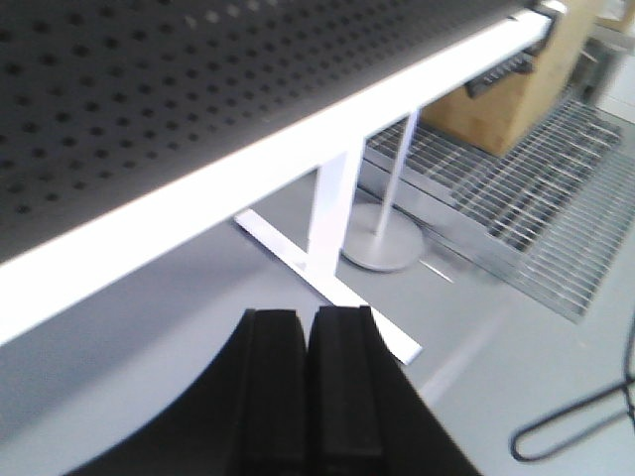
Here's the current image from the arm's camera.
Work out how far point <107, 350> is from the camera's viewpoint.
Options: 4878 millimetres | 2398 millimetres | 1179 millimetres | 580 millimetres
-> 1179 millimetres
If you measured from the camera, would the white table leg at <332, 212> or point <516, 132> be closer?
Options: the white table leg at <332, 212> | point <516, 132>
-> the white table leg at <332, 212>
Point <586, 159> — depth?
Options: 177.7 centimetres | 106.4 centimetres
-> 177.7 centimetres
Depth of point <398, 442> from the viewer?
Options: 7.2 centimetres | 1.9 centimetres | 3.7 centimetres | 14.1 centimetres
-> 7.2 centimetres
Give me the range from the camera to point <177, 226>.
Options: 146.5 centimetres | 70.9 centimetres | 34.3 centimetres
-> 34.3 centimetres
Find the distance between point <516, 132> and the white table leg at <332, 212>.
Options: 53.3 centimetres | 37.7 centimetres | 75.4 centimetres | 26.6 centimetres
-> 75.4 centimetres
